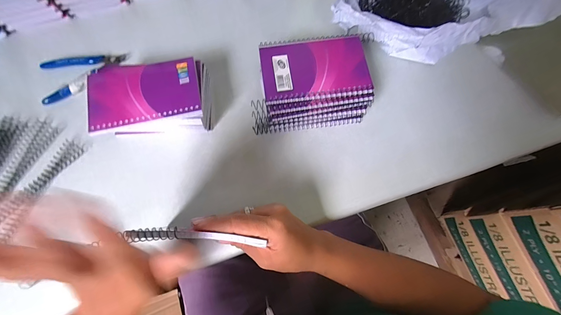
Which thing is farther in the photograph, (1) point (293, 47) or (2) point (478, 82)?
(2) point (478, 82)

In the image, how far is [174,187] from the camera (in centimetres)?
32.9

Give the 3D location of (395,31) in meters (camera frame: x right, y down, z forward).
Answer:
(0.157, -0.171, 0.340)

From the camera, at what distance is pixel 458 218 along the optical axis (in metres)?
0.833

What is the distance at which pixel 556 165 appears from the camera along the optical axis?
28.28 inches

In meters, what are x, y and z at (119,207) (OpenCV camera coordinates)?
(-0.202, 0.063, 0.314)

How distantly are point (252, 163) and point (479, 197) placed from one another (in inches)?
40.65

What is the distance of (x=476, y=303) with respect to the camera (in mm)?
263

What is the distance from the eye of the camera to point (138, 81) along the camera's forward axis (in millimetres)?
307

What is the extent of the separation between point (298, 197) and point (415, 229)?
973mm

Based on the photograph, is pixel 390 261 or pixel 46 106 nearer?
pixel 390 261

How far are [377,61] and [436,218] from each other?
31.77 inches

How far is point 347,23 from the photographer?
0.389 m

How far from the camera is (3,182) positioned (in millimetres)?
323

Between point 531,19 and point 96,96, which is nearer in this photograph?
point 96,96

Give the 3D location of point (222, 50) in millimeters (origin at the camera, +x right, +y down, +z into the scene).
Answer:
(-90, -167, 391)

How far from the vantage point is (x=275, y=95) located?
295 millimetres

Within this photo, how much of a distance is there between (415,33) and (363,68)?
9.4cm

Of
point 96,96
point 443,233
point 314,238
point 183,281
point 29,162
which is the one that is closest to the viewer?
point 314,238

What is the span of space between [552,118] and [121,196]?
23.41 inches

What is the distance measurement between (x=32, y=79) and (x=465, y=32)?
60.6cm

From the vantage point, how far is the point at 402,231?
1080 millimetres

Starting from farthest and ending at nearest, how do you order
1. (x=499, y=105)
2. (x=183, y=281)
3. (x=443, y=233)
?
(x=443, y=233)
(x=183, y=281)
(x=499, y=105)
